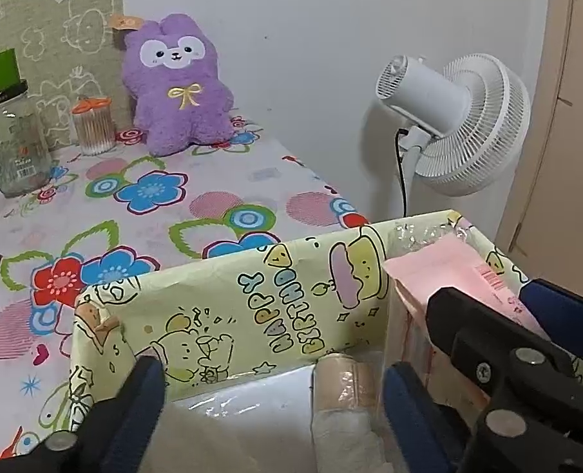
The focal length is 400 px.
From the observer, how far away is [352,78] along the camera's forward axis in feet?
2.403

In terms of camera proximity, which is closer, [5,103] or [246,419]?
[246,419]

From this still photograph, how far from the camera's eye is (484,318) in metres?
0.096

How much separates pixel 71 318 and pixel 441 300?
0.265m

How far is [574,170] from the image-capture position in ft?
2.919

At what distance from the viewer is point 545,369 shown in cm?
6.6

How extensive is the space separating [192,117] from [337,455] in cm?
43.6

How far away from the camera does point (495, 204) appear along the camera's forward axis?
1.174 m

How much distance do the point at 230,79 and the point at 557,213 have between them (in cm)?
98.0

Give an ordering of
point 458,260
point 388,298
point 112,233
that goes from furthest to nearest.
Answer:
point 112,233
point 388,298
point 458,260

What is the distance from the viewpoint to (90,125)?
19.14 inches

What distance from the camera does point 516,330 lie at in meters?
0.085

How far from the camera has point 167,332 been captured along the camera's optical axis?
0.565ft

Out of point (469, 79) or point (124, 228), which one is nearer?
point (124, 228)

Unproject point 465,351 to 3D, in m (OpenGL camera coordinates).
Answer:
(0.045, -0.029, -0.091)

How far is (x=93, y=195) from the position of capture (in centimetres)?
41.6

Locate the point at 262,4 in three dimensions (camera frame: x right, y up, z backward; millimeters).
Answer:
(-43, 388, -578)

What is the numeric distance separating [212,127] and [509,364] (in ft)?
1.606

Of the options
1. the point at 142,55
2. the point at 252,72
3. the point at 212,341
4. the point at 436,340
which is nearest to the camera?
the point at 436,340

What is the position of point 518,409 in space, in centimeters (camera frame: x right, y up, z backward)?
(4.2, -3.0, -5.8)

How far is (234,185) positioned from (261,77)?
1.048ft

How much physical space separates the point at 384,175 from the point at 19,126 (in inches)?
29.72

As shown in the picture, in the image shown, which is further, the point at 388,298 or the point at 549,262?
the point at 549,262
